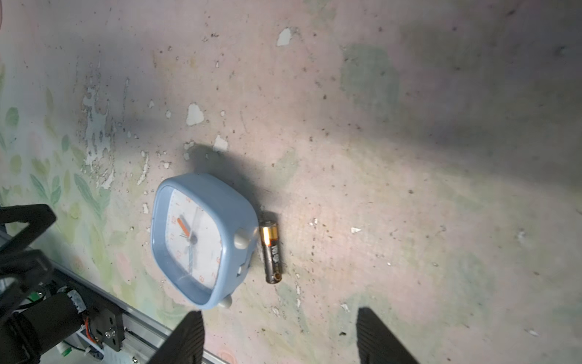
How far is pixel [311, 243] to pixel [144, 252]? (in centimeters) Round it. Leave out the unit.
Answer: 21
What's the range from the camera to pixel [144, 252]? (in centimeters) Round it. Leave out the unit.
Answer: 29
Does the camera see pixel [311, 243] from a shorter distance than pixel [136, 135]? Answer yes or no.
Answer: yes
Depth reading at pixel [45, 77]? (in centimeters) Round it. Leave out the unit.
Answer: 28
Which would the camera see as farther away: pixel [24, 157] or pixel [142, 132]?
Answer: pixel [24, 157]
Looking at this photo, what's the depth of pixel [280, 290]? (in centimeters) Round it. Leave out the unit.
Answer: 22
